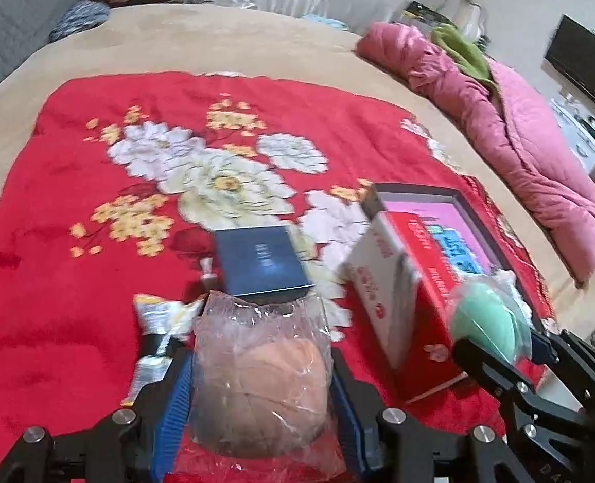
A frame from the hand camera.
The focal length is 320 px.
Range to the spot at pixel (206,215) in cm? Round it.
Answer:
The depth of the spot at pixel (206,215) is 36 centimeters.
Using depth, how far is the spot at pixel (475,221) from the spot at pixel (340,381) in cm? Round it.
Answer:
A string stretched from the spot at pixel (475,221) to the spot at pixel (340,381) would measure 53 centimeters.
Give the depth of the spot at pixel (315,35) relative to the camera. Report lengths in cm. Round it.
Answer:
In camera coordinates, the spot at pixel (315,35) has a depth of 123 centimeters.
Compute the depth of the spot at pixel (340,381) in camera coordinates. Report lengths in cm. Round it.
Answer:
The spot at pixel (340,381) has a depth from the camera of 9 centimeters.
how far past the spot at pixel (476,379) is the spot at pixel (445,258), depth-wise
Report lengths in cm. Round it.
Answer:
The spot at pixel (445,258) is farther from the camera than the spot at pixel (476,379) by 17 centimeters.
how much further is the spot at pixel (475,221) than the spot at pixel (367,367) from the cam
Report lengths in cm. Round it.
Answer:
The distance from the camera to the spot at pixel (475,221) minus the distance to the spot at pixel (367,367) comes out to 22 centimeters.
